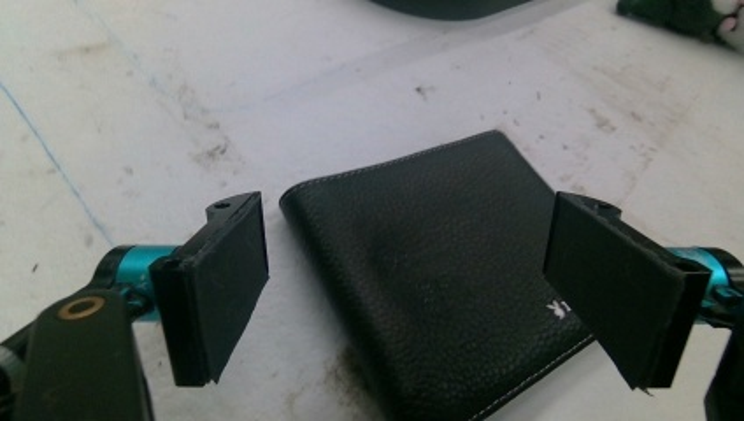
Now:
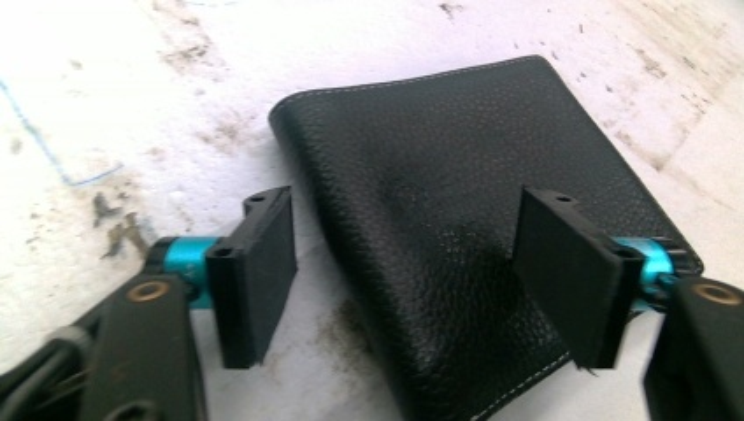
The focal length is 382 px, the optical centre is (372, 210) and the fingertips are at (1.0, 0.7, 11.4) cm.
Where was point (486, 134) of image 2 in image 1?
[454, 201]
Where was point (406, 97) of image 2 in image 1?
[387, 177]
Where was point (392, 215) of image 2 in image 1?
[379, 276]
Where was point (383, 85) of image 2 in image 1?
[368, 168]
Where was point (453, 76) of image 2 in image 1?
[425, 155]
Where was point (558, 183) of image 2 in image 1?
[516, 238]
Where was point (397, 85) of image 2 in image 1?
[380, 167]
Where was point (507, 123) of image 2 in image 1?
[471, 191]
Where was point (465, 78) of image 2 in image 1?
[435, 156]
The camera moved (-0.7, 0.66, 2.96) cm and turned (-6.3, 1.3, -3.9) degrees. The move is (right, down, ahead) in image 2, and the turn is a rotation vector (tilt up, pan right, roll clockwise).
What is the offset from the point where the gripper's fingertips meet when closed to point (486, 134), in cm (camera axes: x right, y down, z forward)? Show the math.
Match in image 1: (454, 201)
Lens distortion: small
Without the rotation = (454, 201) rotated by (6.3, -1.3, 3.9) degrees = (447, 164)
Disparity in x = 447 − 486 = -39 px
Pixels from centre = 447 − 372 = 75 px
Depth = (focal length × move right − pixels from centre × move ahead) / disparity = (382 × (-0.7) − 75 × 2.96) / (-39) = (-267.4 − 222) / (-39) = -489.4 / (-39) = 12.5 cm
Right of the camera = (x − centre x) × depth / focal length = (486 − 372) × 12.5 / 382 = 3.7 cm
Down from the camera = (y − centre y) × depth / focal length = (134 − 210) × 12.5 / 382 = -2.5 cm
From the fingertips = (right, down, depth) − fingertips = (3.7, -2.5, 12.5) − (1.0, 0.7, 11.4) = (2.7, -3.2, 1.1) cm
Would closing now pinch that exact spot? no
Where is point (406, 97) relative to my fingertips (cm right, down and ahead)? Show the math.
Match in image 1: (387, 177)
Lens distortion: small
Without the rotation = (387, 177) rotated by (6.3, -1.3, 3.9) degrees = (382, 135)
Disparity in y = 135 − 97 = 38 px
Pixels from centre = 135 − 210 = -75 px
Depth = (focal length × move down − pixels from centre × move ahead) / disparity = (382 × 0.66 − (-75) × 2.96) / 38 = (252.12 − (-222)) / 38 = 474.12 / 38 = 12.5 cm
Right of the camera = (x − centre x) × depth / focal length = (406 − 372) × 12.5 / 382 = 1.1 cm
Down from the camera = (y − centre y) × depth / focal length = (97 − 210) × 12.5 / 382 = -3.7 cm
From the fingertips = (right, down, depth) − fingertips = (1.1, -3.7, 12.5) − (1.0, 0.7, 11.4) = (0.1, -4.4, 1.1) cm
Would closing now pinch that exact spot? no
